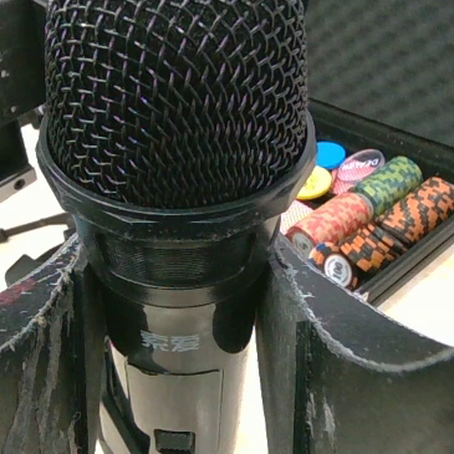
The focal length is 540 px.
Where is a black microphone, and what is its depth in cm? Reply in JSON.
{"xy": [178, 139], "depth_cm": 8.0}
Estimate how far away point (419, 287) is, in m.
0.445
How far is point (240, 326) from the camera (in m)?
0.114
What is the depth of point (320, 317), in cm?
8.3
